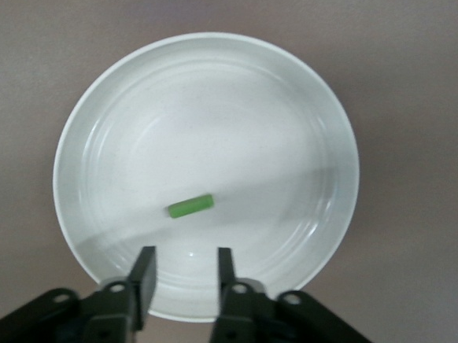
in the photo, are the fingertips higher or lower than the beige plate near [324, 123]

Lower.

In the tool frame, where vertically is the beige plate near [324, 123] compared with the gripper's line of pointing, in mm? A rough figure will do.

Up by 76 millimetres.

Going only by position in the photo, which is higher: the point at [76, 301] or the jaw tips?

The jaw tips.

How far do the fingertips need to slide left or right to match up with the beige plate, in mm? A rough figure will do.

Right by 87 millimetres.

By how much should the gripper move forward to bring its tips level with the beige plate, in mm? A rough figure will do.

43 millimetres.

